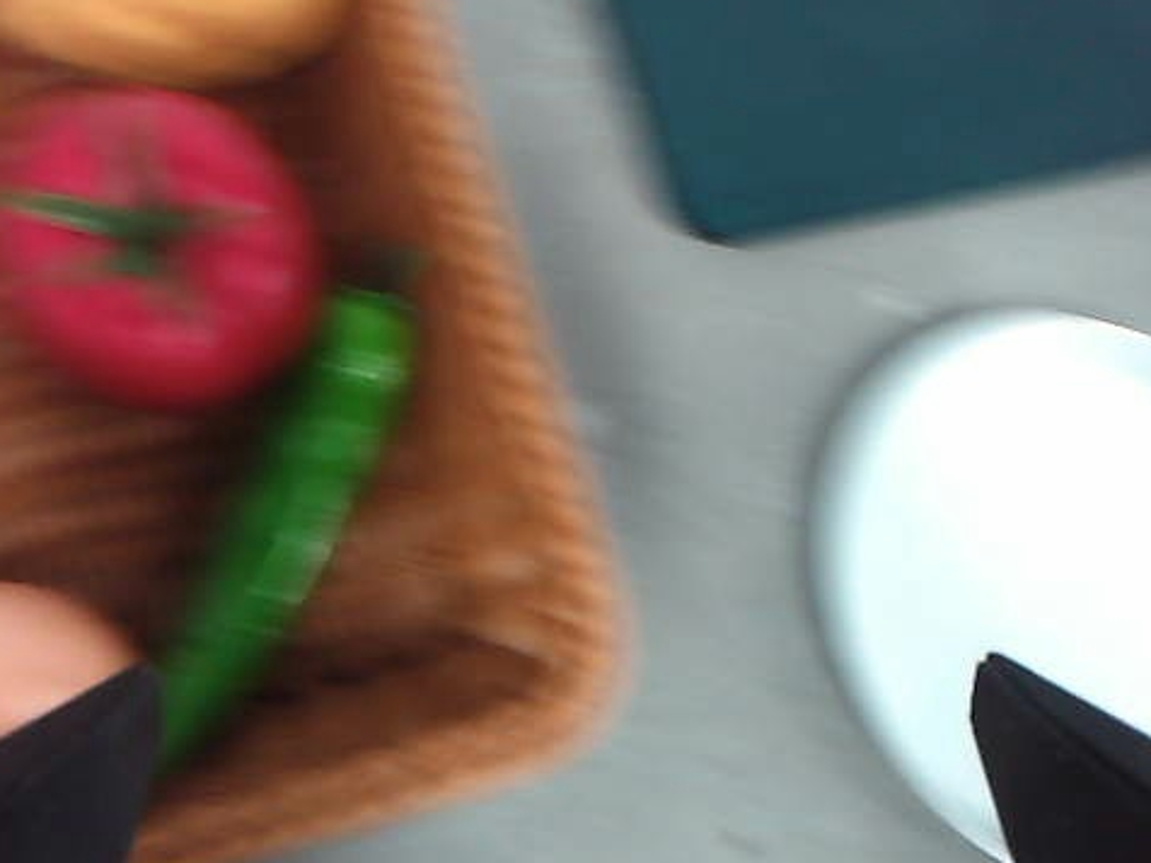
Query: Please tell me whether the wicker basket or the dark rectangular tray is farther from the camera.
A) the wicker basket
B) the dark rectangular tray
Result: B
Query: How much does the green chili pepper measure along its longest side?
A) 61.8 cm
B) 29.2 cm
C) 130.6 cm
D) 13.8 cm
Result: D
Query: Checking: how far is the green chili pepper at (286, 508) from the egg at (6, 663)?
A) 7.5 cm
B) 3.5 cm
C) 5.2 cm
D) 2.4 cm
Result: A
